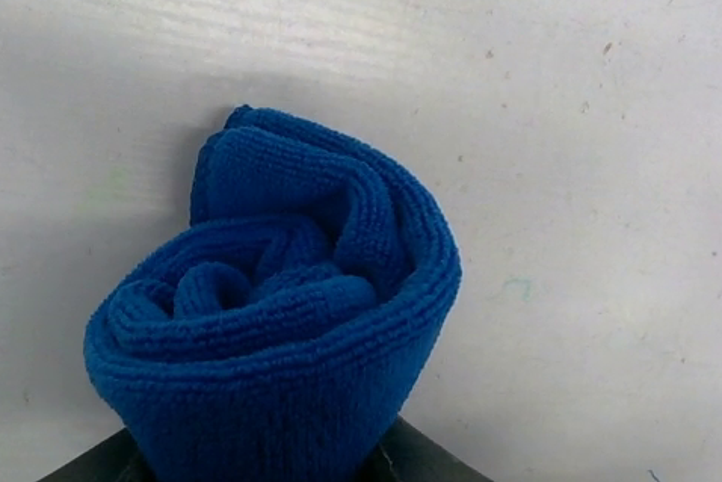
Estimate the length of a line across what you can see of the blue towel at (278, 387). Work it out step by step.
Actual size ≈ 5.3 cm
Edges: (87, 328), (392, 423)
Size in the image = √((392 − 87)² + (423 − 328)²) = 319 px
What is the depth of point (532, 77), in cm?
17.7
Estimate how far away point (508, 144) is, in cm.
18.2
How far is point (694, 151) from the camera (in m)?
0.21
